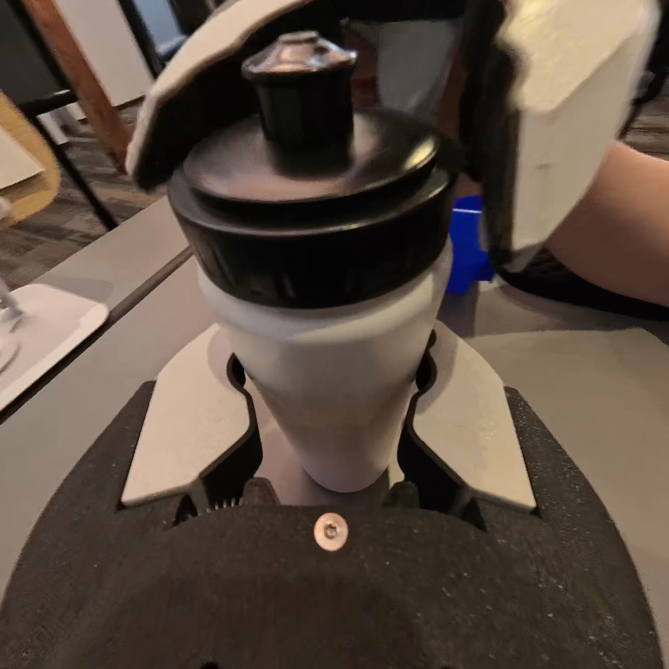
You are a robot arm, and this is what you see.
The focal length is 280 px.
direct distance the grey worktop @ (108, 380)–the black lid @ (308, 232): 320 mm
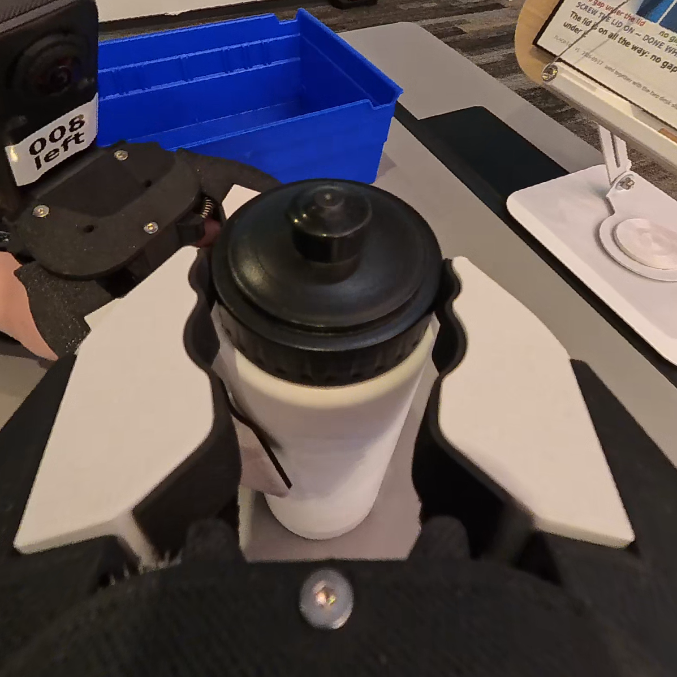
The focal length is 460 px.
direct distance the blue bin @ (261, 100)–the grey table @ (671, 431): 514 mm
